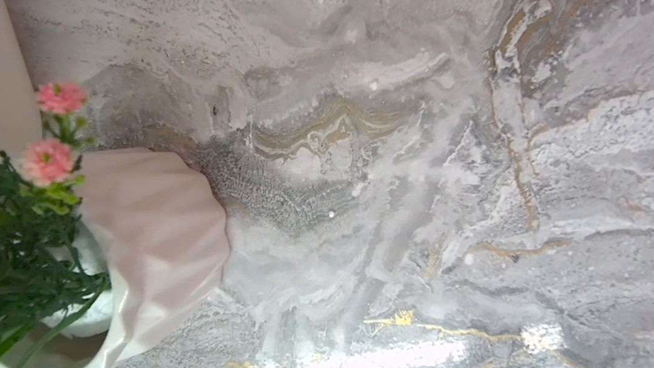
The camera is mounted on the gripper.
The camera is 20 centimeters above the table.
